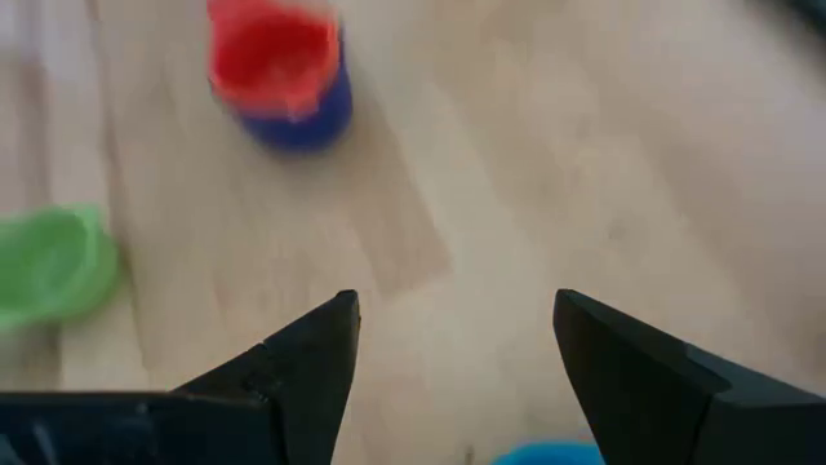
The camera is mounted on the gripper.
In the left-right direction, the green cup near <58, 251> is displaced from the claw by 0.237 m left.
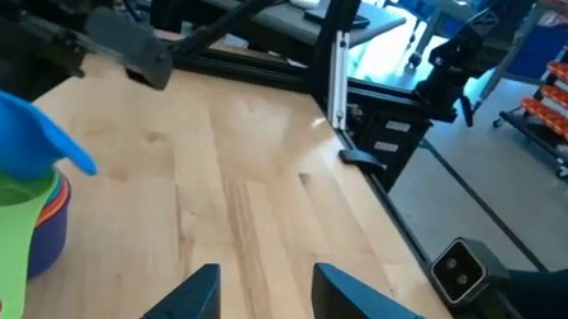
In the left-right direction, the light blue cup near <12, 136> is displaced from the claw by 0.127 m left.
